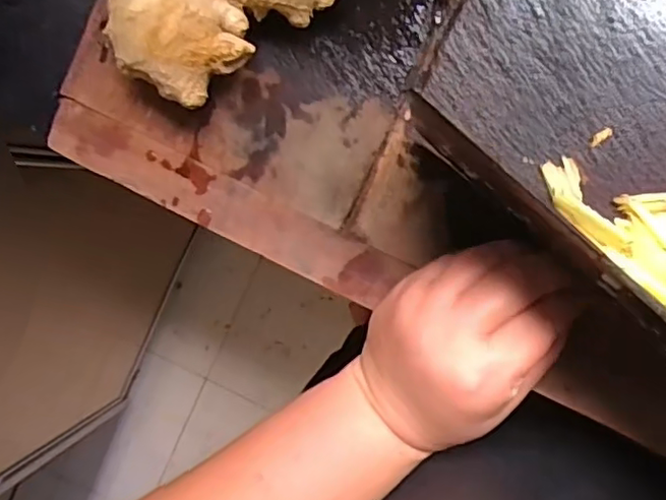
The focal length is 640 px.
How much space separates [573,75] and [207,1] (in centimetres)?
17.1

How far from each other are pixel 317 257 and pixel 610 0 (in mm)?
186

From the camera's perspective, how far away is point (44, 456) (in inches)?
37.03

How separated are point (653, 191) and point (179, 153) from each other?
0.763 ft

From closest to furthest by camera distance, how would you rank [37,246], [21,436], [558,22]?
[558,22] → [37,246] → [21,436]

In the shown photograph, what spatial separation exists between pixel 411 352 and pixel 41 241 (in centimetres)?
59.1

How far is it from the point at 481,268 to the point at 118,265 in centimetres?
76.9

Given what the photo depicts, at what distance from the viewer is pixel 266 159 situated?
12.70 inches

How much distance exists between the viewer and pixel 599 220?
0.28 metres

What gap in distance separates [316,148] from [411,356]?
0.11 m

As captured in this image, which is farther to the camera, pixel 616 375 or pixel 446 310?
pixel 616 375

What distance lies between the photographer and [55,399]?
2.991ft

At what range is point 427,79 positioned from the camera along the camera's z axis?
0.31 m

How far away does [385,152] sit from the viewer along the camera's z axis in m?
0.31

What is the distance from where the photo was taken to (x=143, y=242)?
0.99 m

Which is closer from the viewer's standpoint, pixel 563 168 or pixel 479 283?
pixel 479 283

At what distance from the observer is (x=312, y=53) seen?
12.16 inches

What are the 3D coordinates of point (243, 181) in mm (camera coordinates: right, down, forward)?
(-44, -34, 324)

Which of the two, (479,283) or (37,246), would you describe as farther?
(37,246)

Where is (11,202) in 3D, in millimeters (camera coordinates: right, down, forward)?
(-312, -47, 663)

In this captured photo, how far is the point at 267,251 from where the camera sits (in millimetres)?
327

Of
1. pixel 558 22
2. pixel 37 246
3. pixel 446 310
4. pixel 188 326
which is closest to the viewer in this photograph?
pixel 446 310

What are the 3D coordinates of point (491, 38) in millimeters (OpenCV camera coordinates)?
(76, -102, 299)
